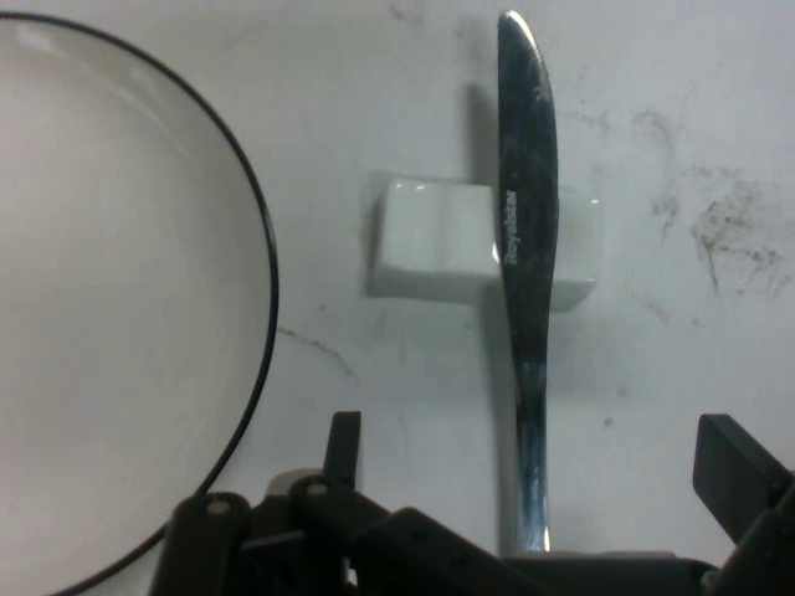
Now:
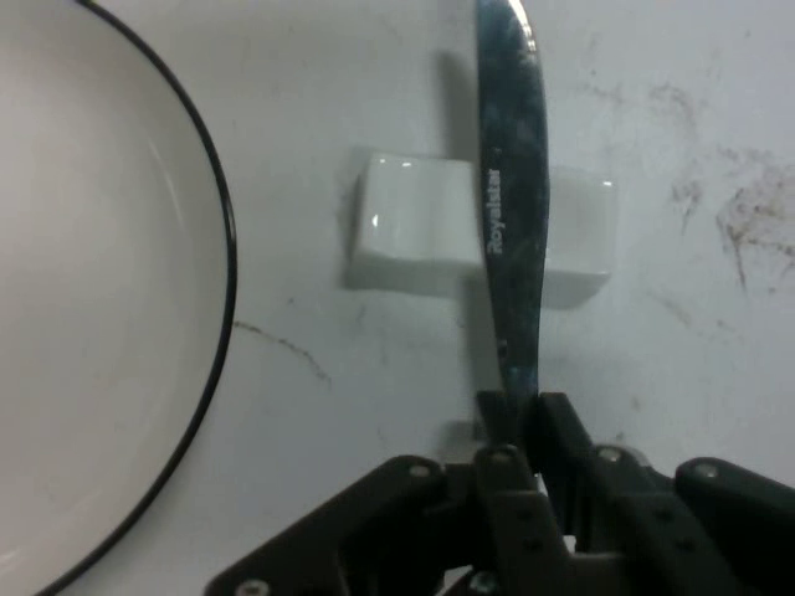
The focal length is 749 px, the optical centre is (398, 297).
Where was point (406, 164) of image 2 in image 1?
[420, 188]
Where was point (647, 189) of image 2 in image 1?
[631, 204]
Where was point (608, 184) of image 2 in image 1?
[595, 202]
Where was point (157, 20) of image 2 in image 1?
[198, 62]
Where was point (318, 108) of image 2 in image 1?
[342, 138]
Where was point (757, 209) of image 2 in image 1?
[727, 220]
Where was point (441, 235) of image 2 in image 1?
[452, 250]
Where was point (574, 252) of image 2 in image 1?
[567, 263]
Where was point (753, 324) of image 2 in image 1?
[724, 322]
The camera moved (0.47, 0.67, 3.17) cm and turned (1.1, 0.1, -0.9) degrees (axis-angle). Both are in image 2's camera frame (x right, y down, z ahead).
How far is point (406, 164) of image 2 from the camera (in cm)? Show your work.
Same point in image 1: (420, 188)
Lens distortion: small
Corrected for the turn = (420, 188) rotated by (-1.1, -0.1, 0.9) degrees = (420, 203)
Shift in y = 203 - 164 = 39 px
Pixels from centre = 203 - 297 = -94 px
Depth = (focal length * move down - pixels from centre * move ahead) / shift = (749 * 0.67 - (-94) * 3.17) / 39 = (501.83 - (-297.98)) / 39 = 799.81 / 39 = 20.5 cm
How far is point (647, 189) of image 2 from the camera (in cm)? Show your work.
Same point in image 1: (631, 204)
Lens distortion: small
Corrected for the turn = (631, 204) rotated by (-1.1, -0.1, 0.9) degrees = (630, 222)
Shift in y = 222 - 189 = 33 px
Pixels from centre = 222 - 297 = -75 px
Depth = (focal length * move down - pixels from centre * move ahead) / shift = (749 * 0.67 - (-75) * 3.17) / 33 = (501.83 - (-237.75)) / 33 = 739.58 / 33 = 22.4 cm
